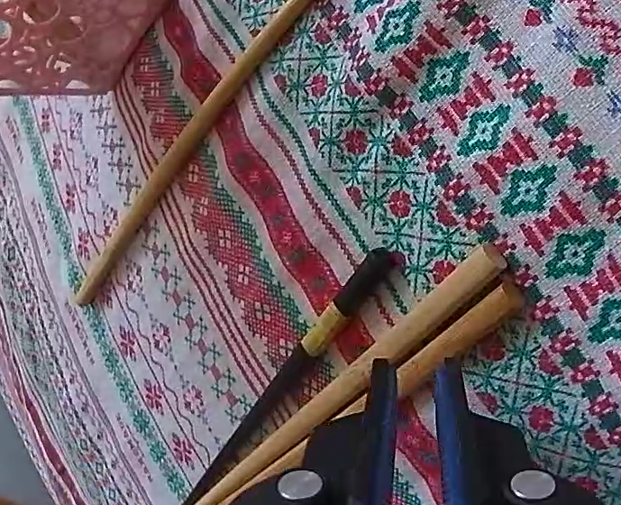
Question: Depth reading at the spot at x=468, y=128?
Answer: approx. 0.129 m

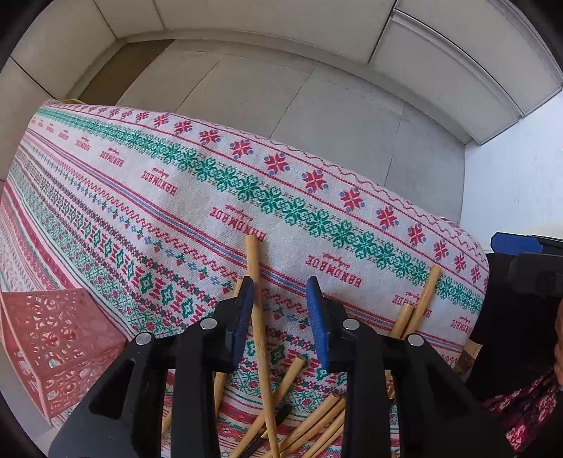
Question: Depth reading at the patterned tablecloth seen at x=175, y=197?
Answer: approx. 0.142 m

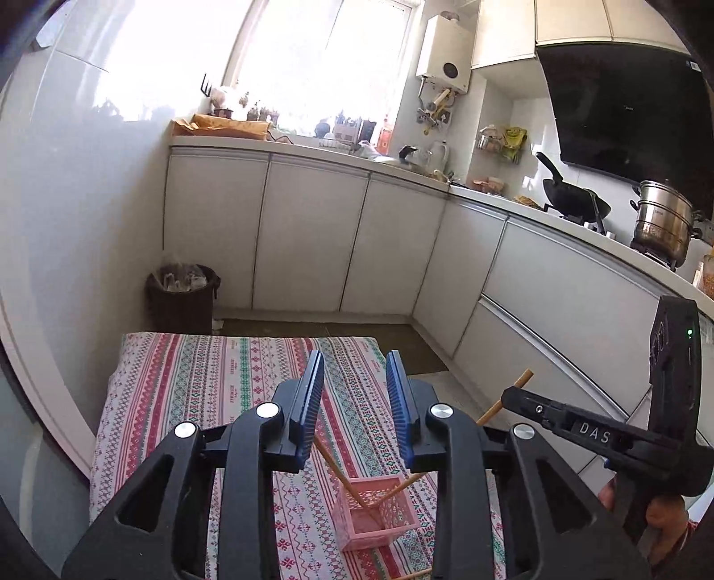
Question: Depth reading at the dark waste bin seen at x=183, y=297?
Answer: approx. 0.737 m

